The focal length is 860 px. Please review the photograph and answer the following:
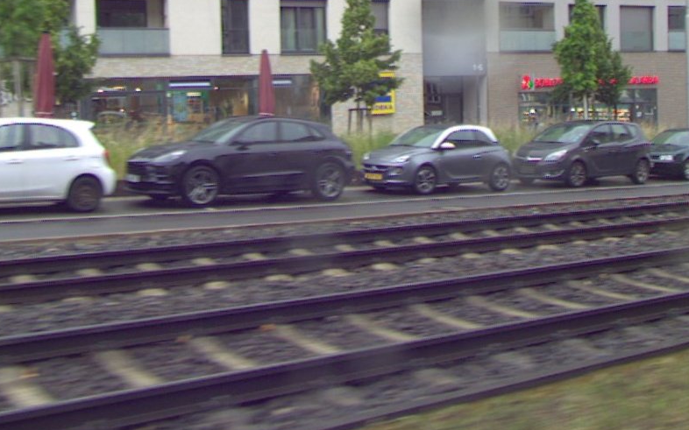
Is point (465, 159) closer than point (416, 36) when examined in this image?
Yes

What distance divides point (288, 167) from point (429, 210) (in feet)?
13.4

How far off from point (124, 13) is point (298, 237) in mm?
29943

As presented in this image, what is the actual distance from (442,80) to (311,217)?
112ft

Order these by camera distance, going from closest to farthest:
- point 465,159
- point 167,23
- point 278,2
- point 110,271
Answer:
point 110,271, point 465,159, point 167,23, point 278,2

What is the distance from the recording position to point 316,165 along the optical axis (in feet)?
55.0

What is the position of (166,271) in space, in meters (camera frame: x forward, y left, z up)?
(7.79, 1.62, -0.49)

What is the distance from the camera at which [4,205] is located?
1430cm

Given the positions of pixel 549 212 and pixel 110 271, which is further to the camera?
pixel 549 212

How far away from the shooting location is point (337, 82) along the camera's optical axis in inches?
1158

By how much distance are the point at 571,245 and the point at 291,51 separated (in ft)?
90.2

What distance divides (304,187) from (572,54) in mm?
14381

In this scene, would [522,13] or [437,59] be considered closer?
[437,59]

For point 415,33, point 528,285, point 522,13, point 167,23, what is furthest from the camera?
point 522,13

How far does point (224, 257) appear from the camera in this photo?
9.70 m

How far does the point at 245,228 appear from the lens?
1109 centimetres

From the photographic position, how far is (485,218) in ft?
41.4

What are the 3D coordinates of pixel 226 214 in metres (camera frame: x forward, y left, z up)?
(13.75, 1.89, 0.02)

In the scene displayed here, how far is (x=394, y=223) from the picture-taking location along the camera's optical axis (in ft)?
37.6

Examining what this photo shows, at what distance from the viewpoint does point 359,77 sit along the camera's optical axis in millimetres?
29998

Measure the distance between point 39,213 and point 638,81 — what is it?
3898 cm

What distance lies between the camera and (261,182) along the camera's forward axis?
1596 centimetres

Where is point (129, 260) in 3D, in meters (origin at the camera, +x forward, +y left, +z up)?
(9.06, 2.27, -0.45)
